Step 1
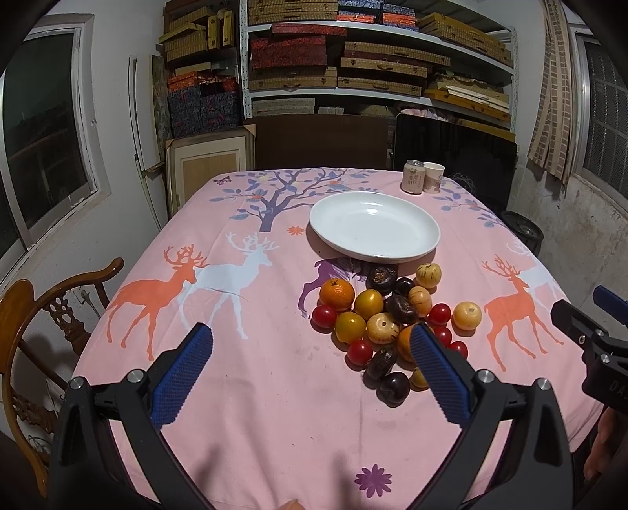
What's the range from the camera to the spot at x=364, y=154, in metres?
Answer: Approximately 1.39 metres.
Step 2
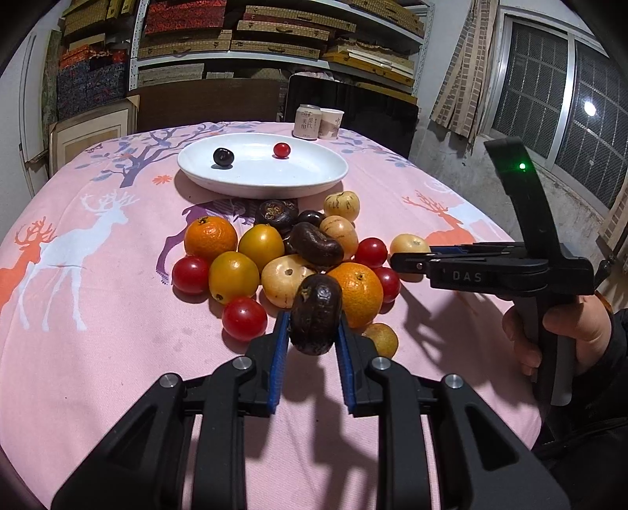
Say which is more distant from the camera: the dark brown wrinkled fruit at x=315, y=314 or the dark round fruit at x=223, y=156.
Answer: The dark round fruit.
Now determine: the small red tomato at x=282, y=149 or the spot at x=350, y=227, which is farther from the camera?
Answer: The small red tomato at x=282, y=149.
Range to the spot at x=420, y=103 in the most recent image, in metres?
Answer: Approximately 1.46 metres.
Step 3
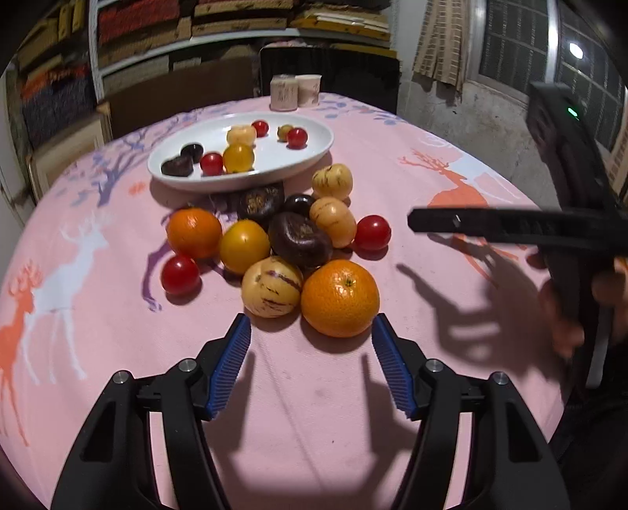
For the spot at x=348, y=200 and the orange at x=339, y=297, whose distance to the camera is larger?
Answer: The spot at x=348, y=200.
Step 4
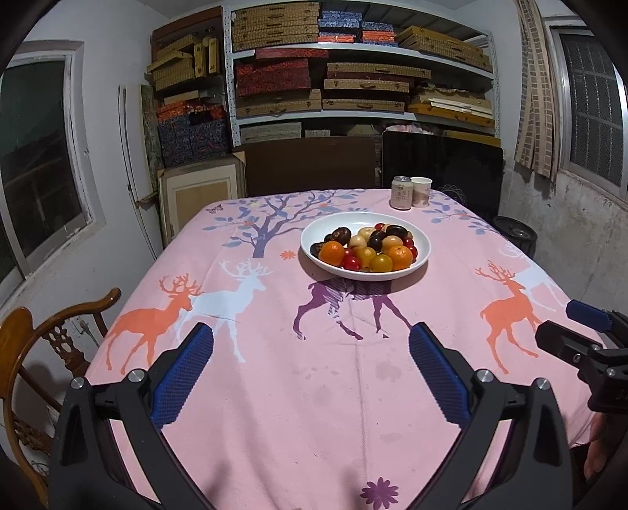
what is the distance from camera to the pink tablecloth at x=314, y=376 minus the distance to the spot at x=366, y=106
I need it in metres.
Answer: Approximately -1.01 metres.
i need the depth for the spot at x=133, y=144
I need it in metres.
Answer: Approximately 1.12 metres.
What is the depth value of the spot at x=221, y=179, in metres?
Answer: Approximately 1.40 metres.
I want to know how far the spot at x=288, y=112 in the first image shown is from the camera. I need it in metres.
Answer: Approximately 1.31 metres.
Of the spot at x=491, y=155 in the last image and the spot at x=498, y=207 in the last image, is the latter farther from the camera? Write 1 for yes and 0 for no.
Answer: 1
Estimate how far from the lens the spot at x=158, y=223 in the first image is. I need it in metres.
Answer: Approximately 1.46 metres.
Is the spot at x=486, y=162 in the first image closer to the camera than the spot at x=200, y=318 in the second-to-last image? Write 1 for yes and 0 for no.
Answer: 0
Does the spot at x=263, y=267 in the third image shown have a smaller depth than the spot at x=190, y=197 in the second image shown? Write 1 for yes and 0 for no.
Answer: 1
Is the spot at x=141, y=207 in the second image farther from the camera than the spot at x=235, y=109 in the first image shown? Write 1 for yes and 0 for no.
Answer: 0
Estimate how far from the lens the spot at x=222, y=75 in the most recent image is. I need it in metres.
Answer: Approximately 1.23 metres.
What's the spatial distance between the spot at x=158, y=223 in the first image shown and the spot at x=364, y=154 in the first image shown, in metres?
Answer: Approximately 1.48 metres.
